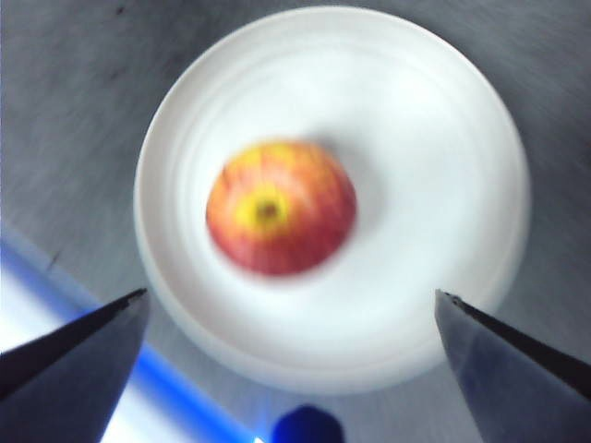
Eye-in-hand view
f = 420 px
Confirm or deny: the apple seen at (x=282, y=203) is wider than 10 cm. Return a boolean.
false
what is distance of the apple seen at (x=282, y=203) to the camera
The depth is 18 cm.
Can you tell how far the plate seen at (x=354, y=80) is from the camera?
Roughly 23 cm from the viewpoint.
